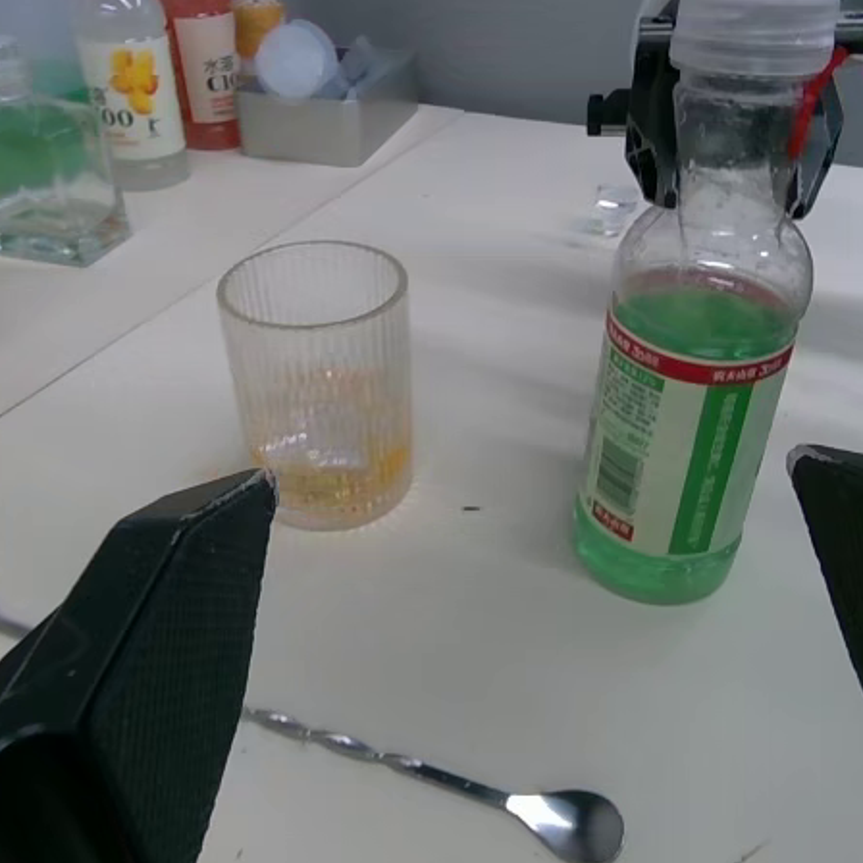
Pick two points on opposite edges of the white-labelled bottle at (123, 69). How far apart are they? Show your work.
Physical size ≈ 5.8 cm
Edges: (85, 76), (169, 62)
Size in the image = √((169 - 85)² + (76 - 62)²) = 85 px
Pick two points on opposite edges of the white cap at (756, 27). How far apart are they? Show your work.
Physical size ≈ 3.8 cm
Edges: (675, 27), (835, 27)
Size in the image = 835 - 675 = 160 px
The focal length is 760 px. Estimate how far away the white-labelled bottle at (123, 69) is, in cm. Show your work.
Depth = focal length × physical size / size in the image = 760 × 5.8 / 85 = 51.9 cm
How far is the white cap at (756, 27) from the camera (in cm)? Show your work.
Depth = focal length × physical size / size in the image = 760 × 3.8 / 160 = 18.1 cm
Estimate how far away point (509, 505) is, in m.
0.314
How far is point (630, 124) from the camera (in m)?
0.242
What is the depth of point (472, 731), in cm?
23.1
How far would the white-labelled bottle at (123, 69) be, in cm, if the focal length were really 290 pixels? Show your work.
Depth = focal length × physical size / size in the image = 290 × 5.8 / 85 = 19.8 cm
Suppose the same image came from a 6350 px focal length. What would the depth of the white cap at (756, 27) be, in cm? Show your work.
Depth = focal length × physical size / size in the image = 6350 × 3.8 / 160 = 150.8 cm
